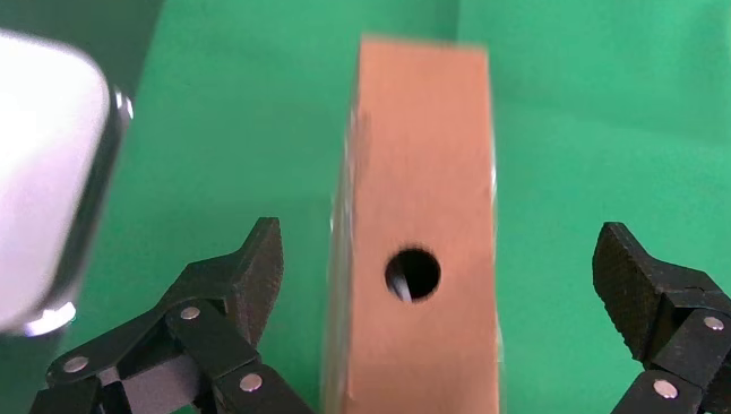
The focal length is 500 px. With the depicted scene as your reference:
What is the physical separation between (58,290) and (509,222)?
373 mm

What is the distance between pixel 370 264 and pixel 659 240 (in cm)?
37.5

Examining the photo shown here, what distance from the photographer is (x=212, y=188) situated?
0.430 m

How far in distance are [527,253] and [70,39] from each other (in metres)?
0.447

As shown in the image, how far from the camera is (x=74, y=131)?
0.424 metres

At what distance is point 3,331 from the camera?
1.319 feet

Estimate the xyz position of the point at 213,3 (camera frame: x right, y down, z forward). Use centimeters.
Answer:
(-13.9, -18.7, 46.7)

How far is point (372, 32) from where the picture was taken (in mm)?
462

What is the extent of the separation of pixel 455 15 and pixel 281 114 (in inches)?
7.57

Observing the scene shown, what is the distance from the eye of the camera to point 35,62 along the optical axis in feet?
1.432

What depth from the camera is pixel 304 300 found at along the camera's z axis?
409mm

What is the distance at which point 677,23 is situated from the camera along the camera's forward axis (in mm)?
474

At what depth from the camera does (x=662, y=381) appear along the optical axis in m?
0.080

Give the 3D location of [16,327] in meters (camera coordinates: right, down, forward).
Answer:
(-0.268, 0.093, 0.404)

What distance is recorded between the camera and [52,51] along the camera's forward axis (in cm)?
44.0

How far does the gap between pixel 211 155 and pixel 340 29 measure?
0.539 ft

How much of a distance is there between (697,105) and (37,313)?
1.999 feet

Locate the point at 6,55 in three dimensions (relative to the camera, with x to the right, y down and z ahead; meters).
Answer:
(-0.298, -0.126, 0.437)
